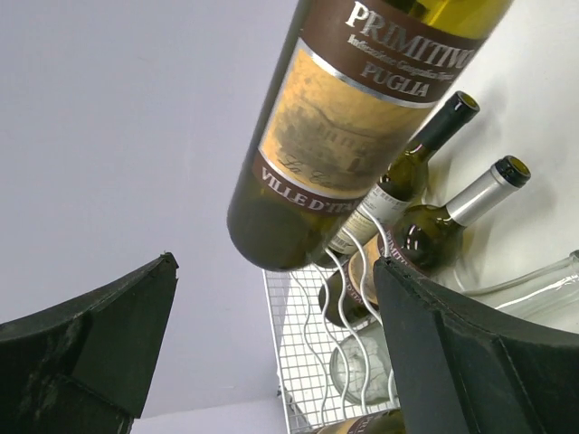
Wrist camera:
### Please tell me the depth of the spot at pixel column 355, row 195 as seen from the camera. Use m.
0.178

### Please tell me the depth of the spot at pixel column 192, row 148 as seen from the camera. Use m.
0.636

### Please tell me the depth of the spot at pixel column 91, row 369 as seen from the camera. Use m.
0.086

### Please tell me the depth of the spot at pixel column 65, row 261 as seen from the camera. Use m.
0.586

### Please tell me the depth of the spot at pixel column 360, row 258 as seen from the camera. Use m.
0.407

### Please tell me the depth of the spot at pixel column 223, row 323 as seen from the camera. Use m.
0.725

